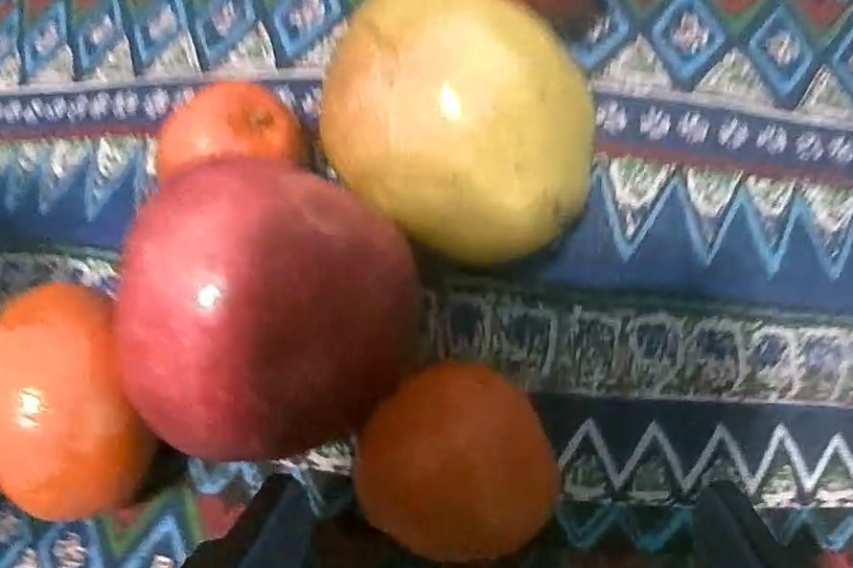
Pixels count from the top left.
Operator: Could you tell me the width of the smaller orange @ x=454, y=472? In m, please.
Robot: About 0.043 m
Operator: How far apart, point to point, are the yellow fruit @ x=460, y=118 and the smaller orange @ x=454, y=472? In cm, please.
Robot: About 7.5 cm
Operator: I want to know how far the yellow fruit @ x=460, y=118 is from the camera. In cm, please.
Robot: About 12.4 cm
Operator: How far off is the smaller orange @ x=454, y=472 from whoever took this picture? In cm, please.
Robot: About 11.6 cm
